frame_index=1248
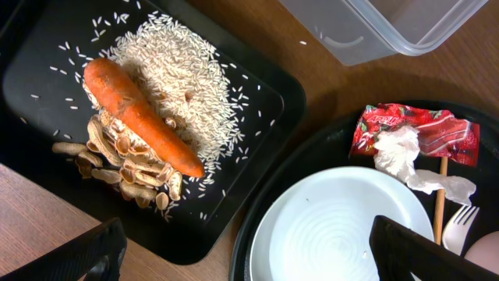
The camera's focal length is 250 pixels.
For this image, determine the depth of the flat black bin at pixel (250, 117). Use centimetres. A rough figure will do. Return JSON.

{"estimate_cm": 25}

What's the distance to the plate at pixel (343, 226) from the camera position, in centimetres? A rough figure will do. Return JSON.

{"estimate_cm": 26}

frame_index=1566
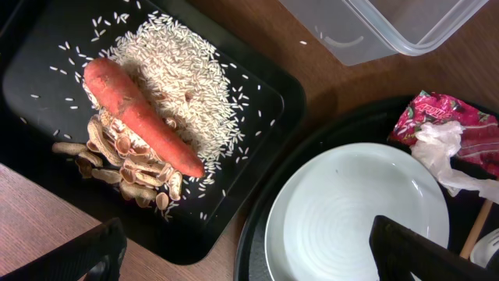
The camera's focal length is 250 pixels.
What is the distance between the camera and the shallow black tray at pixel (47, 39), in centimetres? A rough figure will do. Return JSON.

{"estimate_cm": 23}

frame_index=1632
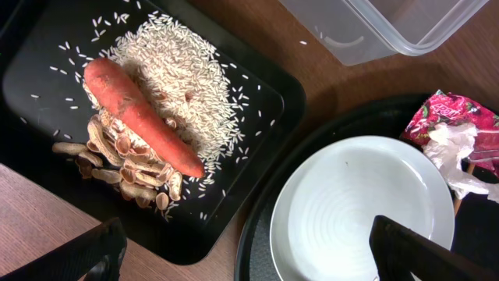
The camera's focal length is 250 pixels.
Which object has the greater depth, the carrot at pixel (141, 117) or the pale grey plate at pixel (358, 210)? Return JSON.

{"estimate": "pale grey plate"}

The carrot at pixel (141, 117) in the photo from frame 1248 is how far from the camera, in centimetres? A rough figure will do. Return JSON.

{"estimate_cm": 21}

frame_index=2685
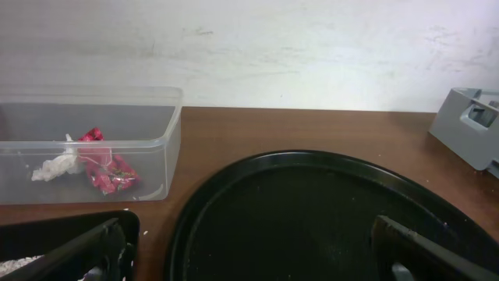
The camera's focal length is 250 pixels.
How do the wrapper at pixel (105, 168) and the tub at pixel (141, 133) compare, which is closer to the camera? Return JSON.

{"estimate": "wrapper"}

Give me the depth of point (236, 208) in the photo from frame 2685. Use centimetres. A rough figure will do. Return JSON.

{"estimate_cm": 33}

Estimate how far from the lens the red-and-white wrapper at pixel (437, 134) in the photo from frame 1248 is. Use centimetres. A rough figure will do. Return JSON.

{"estimate_cm": 26}

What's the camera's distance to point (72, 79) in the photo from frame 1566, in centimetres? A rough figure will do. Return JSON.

{"estimate_cm": 23}

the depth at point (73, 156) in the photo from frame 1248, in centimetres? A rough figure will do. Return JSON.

{"estimate_cm": 24}

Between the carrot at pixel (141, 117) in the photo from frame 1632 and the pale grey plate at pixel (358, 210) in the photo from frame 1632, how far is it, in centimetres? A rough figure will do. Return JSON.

{"estimate_cm": 23}

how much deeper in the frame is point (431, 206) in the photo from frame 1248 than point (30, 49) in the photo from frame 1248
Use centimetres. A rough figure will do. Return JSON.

{"estimate_cm": 5}

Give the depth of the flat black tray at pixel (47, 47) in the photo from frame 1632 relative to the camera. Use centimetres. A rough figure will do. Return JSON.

{"estimate_cm": 23}

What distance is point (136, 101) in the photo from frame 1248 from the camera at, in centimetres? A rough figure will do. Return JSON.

{"estimate_cm": 21}

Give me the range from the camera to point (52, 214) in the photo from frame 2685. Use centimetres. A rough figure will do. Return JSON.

{"estimate_cm": 31}

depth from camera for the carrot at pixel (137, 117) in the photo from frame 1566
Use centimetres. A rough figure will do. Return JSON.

{"estimate_cm": 20}

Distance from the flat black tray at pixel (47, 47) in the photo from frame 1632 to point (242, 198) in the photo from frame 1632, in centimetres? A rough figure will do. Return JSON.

{"estimate_cm": 22}

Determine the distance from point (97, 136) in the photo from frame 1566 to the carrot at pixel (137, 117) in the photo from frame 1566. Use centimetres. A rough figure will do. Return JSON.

{"estimate_cm": 6}

